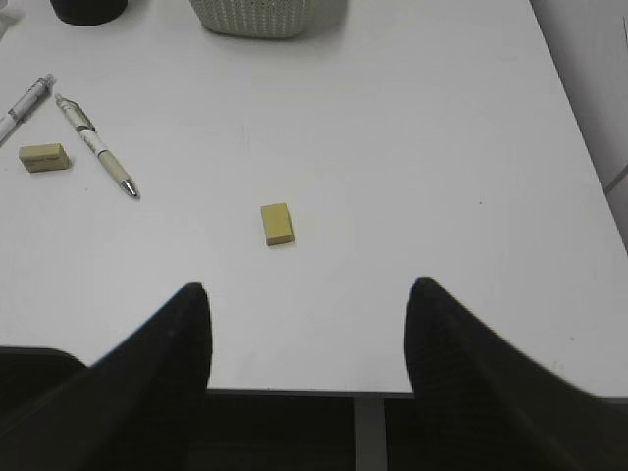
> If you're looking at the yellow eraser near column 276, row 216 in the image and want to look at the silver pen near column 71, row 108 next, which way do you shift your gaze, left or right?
left
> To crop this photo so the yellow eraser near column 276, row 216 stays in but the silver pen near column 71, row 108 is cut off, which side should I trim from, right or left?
left
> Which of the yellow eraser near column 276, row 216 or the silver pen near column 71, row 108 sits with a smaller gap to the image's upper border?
the silver pen
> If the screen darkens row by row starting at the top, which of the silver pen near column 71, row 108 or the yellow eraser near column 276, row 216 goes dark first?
the silver pen
